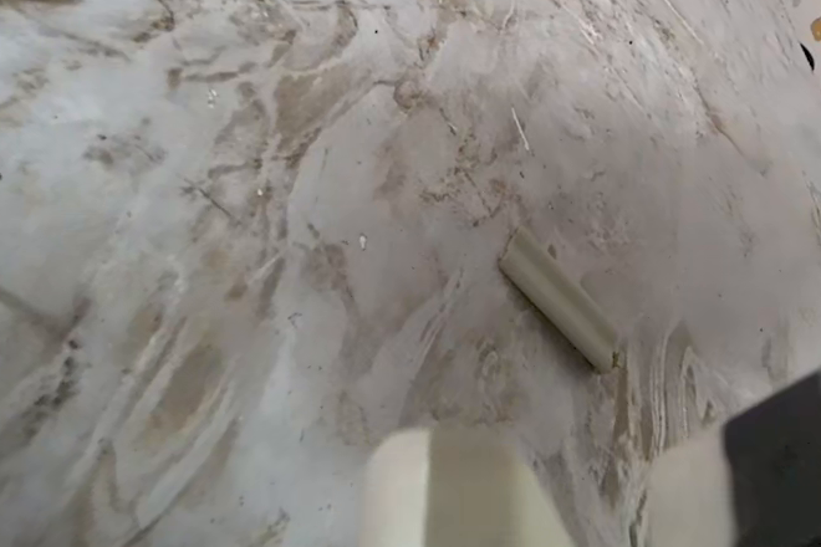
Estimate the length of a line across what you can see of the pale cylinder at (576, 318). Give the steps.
Real size ≈ 6.1 cm
Edge pixels: (507, 242), (619, 365)
Size in pixels = √((619 - 507)² + (365 - 242)²) = 166 px
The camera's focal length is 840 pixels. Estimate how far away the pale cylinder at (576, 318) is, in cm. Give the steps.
Depth = focal length × real size / size in pixels = 840 × 6.1 / 166 = 30.9 cm
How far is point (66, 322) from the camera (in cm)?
17.9
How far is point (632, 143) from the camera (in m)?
0.42
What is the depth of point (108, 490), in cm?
17.2
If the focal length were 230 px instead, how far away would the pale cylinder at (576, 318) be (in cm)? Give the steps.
Depth = focal length × real size / size in pixels = 230 × 6.1 / 166 = 8.5 cm
